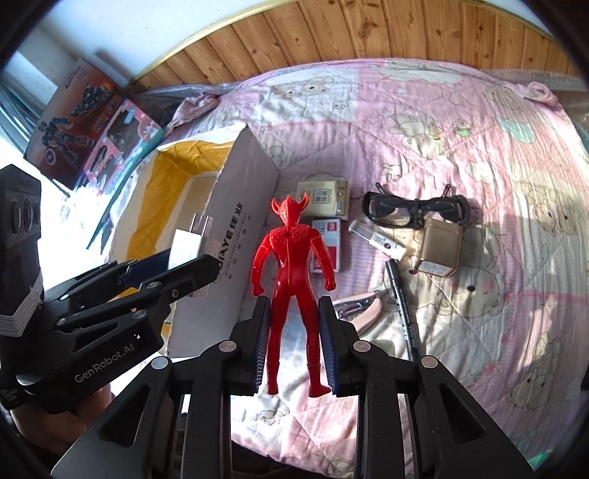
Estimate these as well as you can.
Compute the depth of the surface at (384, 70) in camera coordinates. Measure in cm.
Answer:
39.3
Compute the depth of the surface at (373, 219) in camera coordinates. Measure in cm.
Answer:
28.9
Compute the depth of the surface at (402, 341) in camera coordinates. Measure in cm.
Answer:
22.8
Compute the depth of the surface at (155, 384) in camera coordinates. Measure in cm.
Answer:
5.3
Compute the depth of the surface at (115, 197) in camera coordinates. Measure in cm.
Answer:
54.4
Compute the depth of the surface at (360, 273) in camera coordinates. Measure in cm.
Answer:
27.5
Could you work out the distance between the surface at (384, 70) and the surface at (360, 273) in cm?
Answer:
48.5
